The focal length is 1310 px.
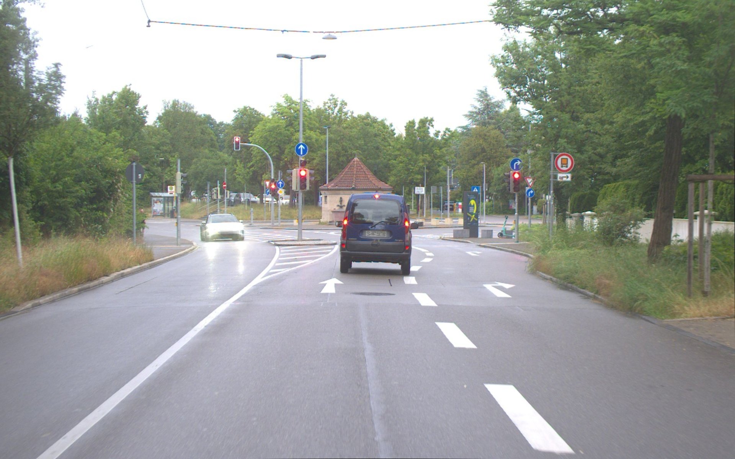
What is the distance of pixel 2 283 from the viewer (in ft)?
66.1

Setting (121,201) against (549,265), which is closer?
(549,265)

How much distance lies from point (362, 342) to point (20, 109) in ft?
33.6

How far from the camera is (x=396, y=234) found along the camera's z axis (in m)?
28.9

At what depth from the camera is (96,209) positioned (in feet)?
171

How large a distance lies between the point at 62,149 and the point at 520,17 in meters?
29.9

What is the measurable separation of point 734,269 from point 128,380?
12013 mm

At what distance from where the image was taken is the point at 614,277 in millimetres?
21742

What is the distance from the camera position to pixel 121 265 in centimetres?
2893

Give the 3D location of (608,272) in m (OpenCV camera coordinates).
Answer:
(4.28, 0.84, 23.06)

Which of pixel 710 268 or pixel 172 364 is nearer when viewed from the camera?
pixel 172 364

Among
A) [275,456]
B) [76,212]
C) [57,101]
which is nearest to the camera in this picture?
[275,456]

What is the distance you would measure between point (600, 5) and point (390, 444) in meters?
14.8

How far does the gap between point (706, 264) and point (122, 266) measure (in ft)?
44.2

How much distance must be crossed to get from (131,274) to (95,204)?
2312 cm

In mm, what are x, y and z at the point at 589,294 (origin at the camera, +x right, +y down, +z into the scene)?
(4027, 1245, 23536)

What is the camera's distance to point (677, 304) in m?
18.8

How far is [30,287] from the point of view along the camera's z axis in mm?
20826

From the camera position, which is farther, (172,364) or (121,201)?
(121,201)

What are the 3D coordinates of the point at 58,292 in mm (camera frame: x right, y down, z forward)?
(-5249, 1154, 22460)

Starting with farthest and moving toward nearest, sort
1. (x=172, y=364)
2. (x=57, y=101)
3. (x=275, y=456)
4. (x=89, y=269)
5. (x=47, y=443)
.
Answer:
(x=89, y=269) > (x=57, y=101) > (x=172, y=364) > (x=47, y=443) > (x=275, y=456)

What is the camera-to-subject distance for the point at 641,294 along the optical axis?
19698 mm

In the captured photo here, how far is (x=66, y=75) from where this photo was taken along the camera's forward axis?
908 inches
